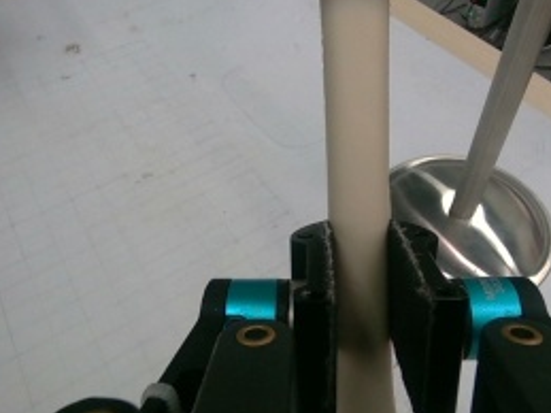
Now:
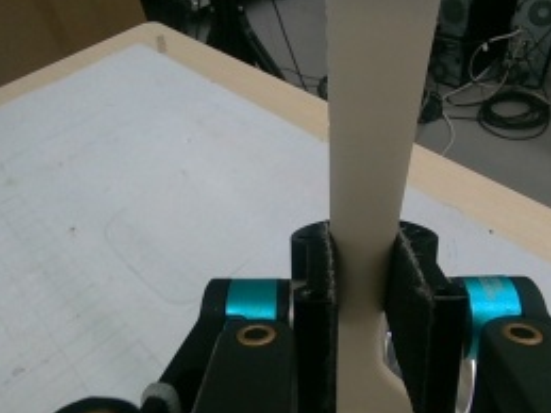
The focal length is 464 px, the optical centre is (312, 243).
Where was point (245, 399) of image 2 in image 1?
on the gripper
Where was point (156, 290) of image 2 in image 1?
[268, 134]
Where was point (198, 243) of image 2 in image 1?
[307, 104]
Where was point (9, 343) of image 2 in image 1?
[139, 154]
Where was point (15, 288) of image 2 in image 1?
[143, 113]
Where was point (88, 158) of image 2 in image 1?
[206, 20]
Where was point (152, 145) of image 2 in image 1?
[266, 18]
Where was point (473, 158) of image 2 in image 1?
hidden
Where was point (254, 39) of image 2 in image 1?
out of view
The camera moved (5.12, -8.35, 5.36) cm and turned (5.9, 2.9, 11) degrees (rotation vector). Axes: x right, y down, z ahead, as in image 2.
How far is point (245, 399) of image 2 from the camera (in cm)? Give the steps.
Same point in image 1: it moves with the camera, so can't triangulate
Estimated depth ≈ 5.6 cm
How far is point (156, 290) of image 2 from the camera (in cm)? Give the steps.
Same point in image 1: (268, 134)
Lens distortion: small
Without the rotation = (268, 134) rotated by (-5.9, -2.9, -11) degrees = (230, 195)
Shift in y = 195 − 290 = -95 px
Pixels from centre = 195 − 243 = -48 px
Depth = (focal length × move down − pixels from centre × move ahead) ÷ shift = (464 × (-8.35) − (-48) × 5.36) ÷ (-95) = (-3874.4 − (-257.28)) ÷ (-95) = -3617.12 ÷ (-95) = 38.1 cm
